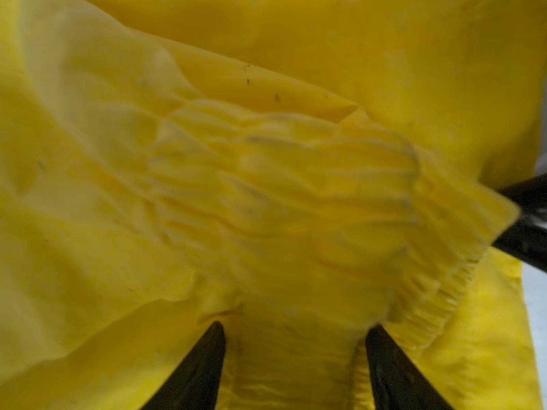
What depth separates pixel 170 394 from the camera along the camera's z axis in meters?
0.064

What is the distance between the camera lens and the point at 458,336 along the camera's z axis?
0.086m

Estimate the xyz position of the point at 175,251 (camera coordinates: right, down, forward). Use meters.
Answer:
(-0.042, 0.019, 0.104)

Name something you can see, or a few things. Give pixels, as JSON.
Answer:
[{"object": "yellow shorts", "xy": [72, 185]}]

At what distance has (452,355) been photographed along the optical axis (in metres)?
0.086

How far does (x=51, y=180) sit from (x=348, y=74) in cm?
12.8

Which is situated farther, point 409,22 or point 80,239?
point 80,239

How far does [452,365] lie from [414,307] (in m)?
0.028

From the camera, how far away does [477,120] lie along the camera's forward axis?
84mm

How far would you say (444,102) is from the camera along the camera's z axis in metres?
0.086

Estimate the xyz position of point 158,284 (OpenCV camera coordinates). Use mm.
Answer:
(-51, 33, 109)

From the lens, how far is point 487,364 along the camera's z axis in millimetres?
85

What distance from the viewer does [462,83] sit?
0.084m

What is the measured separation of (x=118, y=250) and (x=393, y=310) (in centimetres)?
11.7

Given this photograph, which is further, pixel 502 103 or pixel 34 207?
pixel 34 207

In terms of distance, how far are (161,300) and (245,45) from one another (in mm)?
109

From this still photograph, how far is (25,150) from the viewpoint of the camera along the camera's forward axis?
0.339 feet
